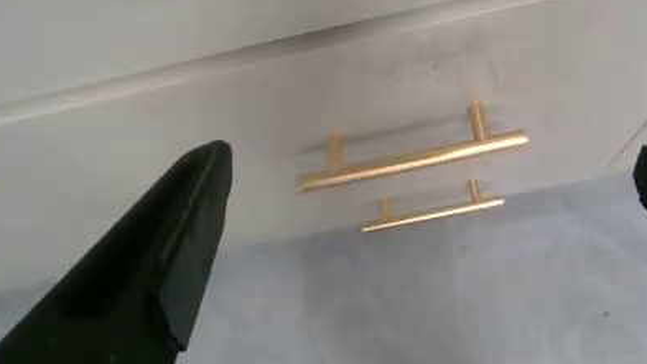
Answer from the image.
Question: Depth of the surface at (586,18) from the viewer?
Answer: 22.5 cm

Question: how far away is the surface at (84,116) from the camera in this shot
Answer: 26.2 cm

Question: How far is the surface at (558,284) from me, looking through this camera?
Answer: 70.4 cm

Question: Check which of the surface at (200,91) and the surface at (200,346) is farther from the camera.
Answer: the surface at (200,346)

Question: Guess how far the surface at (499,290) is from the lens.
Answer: 72.6 cm

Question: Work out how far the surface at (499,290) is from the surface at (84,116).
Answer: 61.2 cm

